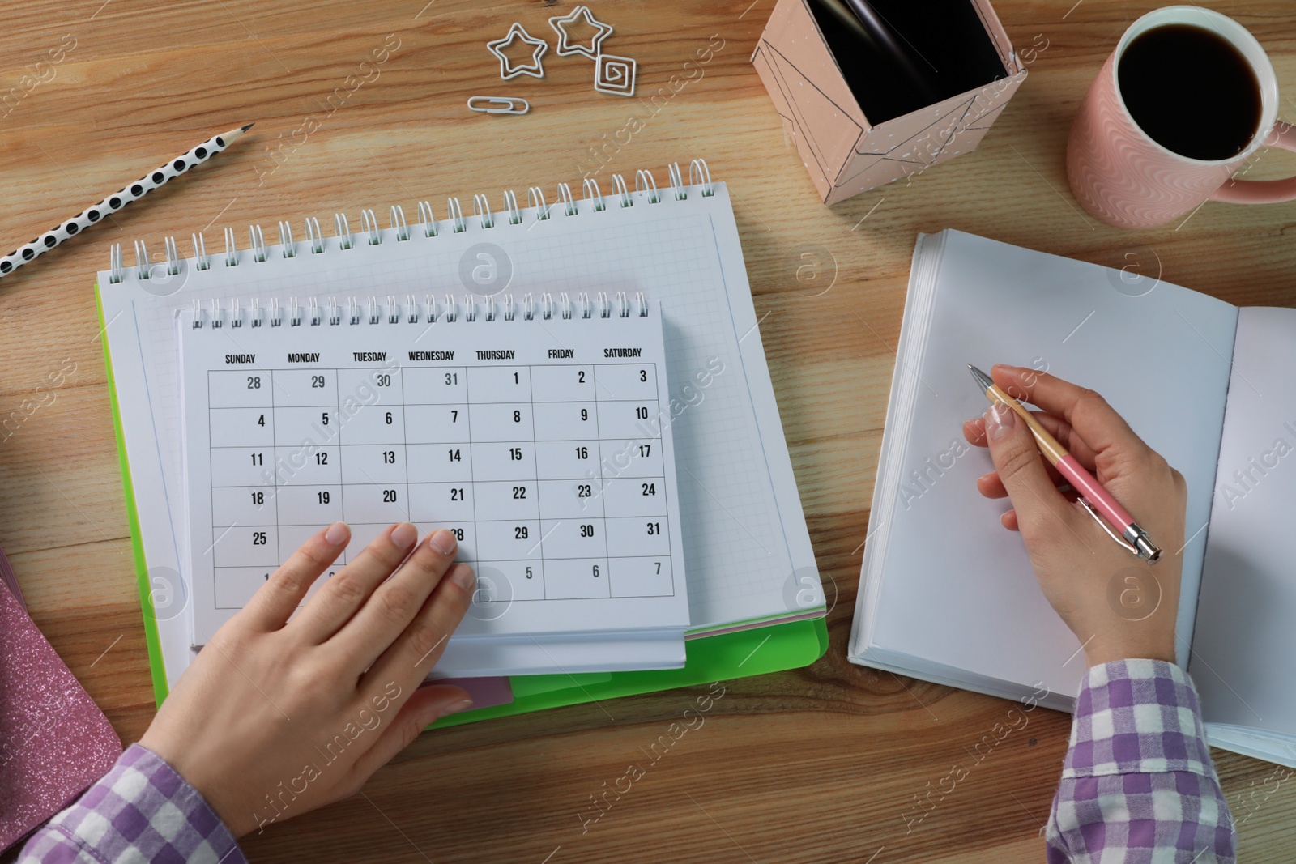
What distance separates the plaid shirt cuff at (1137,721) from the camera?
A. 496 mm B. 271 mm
A.
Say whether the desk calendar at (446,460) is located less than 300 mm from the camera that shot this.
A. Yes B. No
B.
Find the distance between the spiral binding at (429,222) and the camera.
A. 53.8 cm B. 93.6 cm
A.
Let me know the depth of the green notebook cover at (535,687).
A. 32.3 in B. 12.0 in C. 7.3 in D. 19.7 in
D.
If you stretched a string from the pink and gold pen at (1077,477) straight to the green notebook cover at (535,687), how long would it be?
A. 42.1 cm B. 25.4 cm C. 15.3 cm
B.
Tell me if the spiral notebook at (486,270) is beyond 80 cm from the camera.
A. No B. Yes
A.
